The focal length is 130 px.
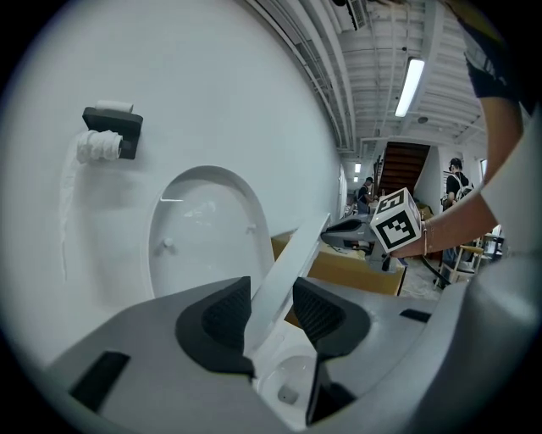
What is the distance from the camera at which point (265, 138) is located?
70.3 cm

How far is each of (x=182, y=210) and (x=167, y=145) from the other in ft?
0.93

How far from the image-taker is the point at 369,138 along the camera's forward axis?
2212 mm

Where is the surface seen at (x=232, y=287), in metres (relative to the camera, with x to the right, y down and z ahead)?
(-0.025, 0.046, 0.075)

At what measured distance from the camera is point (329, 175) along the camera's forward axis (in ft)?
7.65

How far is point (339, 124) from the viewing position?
200.8cm

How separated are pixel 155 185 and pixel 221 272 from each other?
0.34 meters

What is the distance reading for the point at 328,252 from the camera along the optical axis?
65.3cm

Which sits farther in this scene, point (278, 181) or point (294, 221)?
point (294, 221)

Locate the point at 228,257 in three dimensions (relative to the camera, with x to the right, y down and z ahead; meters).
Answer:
(-0.114, 0.109, 0.326)

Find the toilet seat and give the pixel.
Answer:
(288, 264)

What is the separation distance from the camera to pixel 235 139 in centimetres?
53.2

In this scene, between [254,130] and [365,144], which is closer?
[254,130]

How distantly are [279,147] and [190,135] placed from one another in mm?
608

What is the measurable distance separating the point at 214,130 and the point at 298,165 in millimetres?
837

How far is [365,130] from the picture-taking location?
2.19 meters

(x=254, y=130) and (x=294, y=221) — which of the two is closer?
(x=254, y=130)

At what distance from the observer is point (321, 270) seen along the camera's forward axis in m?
0.65
